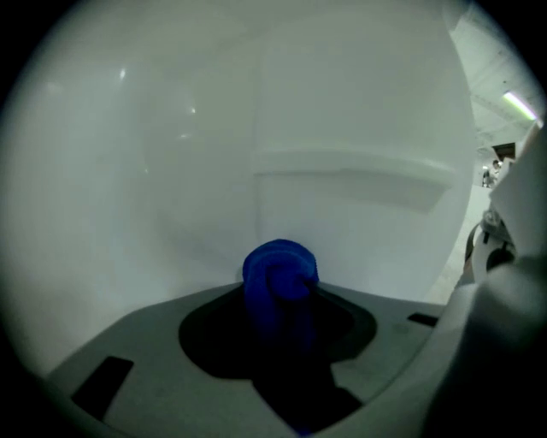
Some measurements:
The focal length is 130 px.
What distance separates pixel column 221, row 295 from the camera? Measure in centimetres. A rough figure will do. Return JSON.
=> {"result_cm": 6}
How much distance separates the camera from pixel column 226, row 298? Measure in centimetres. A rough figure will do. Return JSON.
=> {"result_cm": 6}
